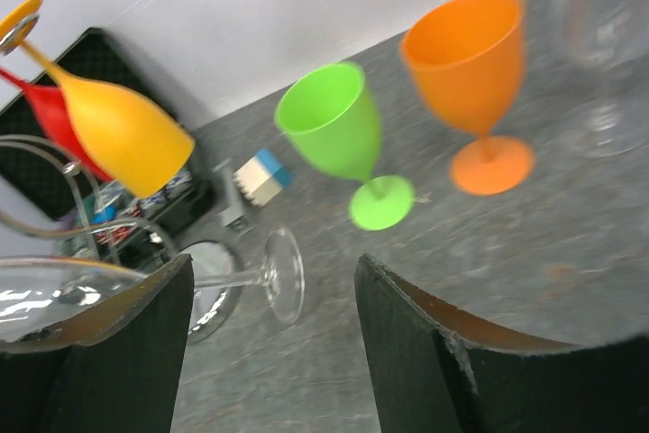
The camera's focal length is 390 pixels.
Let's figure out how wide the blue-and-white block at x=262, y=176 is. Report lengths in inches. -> I'd put it at 2.5 in.
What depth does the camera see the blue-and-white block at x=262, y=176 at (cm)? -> 54.0 cm, roughly.
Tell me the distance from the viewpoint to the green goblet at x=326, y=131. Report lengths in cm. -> It's roughly 31.4 cm from the lens.
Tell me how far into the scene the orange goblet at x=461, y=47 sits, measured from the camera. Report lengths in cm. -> 33.2 cm from the camera.
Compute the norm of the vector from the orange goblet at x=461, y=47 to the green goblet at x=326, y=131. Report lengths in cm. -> Around 14.2 cm, point to point.
